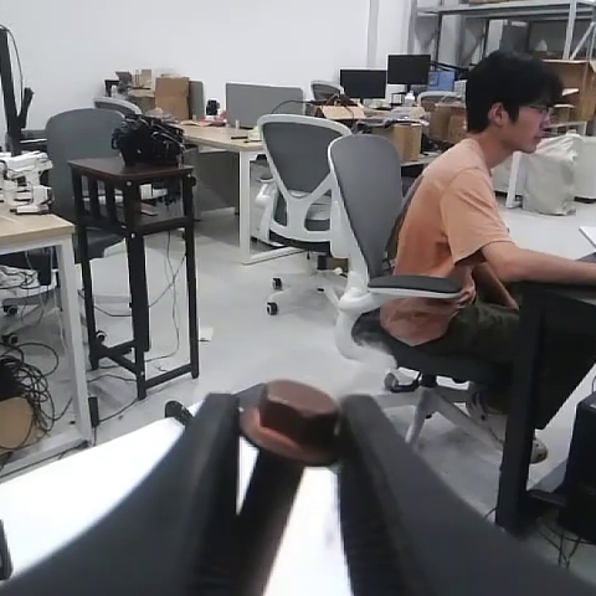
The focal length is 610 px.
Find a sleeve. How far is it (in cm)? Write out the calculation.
Pixel: (473, 224)
Edge pixels: (442, 223), (495, 204)
Size in the image = √((495 − 442)² + (223 − 204)²) = 56 px
Actual size ≈ 13.8 cm
Distance = focal length × actual size / size in the image = 610 × 13.8 / 56 = 150.3 cm
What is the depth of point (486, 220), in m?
1.482
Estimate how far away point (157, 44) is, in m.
4.407
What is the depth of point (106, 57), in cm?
422.0
